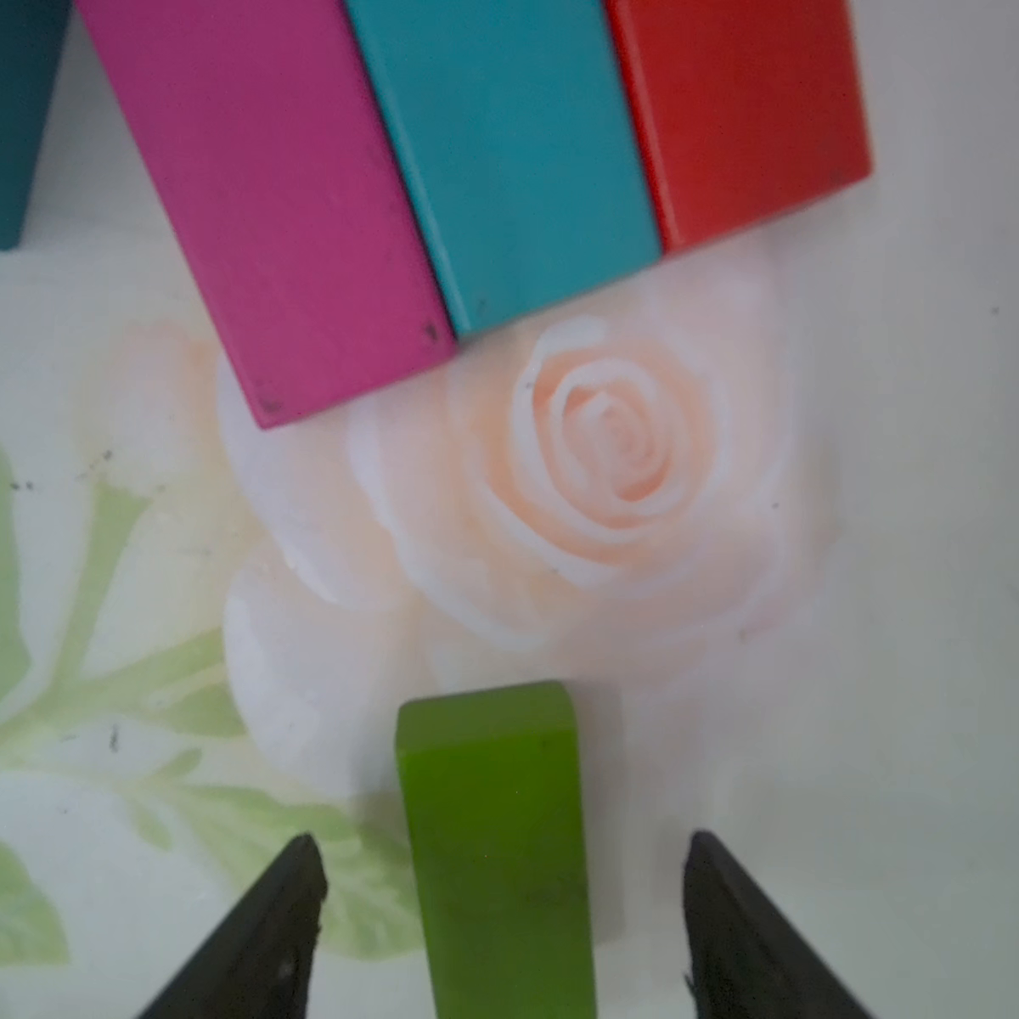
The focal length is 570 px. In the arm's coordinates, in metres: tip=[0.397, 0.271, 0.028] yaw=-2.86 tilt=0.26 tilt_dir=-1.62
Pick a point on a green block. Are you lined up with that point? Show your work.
Green block: pixel (492, 796)
Spot straight below the gripper: (503, 842)
Gap right in the picture ≈ -0.002 m
Gap up in the picture ≈ 0.009 m
Picture right, in the arm's axes = (cos(yaw), sin(yaw)) = (cos(-2.86), sin(-2.86)) = (-0.961, -0.278)
Picture up, in the arm's axes = (-sin(yaw), cos(yaw)) = (0.278, -0.961)
Move = gap right · picture right + gap up · picture up = -0.002 · (-0.961, -0.278) + 0.009 · (0.278, -0.961) = (0.004, -0.008) m
New position = tip + move = (0.397, 0.271) + (0.004, -0.008) = (0.401, 0.263) m
Distance to move = √(0.004² + (-0.008)²) = 0.009 m
Lined up (within 0.02 m)? 0.009 < 0.02, so yes
